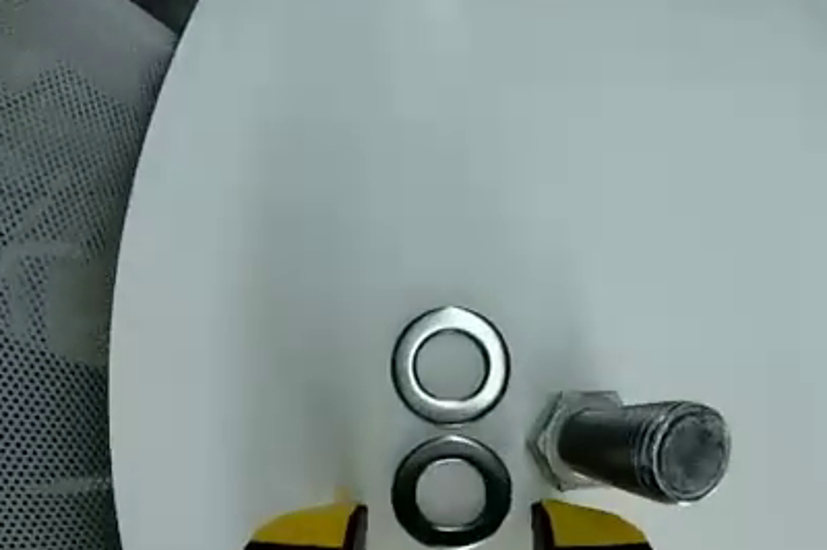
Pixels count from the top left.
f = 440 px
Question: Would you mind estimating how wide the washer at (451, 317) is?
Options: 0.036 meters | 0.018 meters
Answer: 0.036 meters

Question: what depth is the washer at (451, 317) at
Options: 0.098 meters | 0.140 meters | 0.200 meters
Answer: 0.140 meters

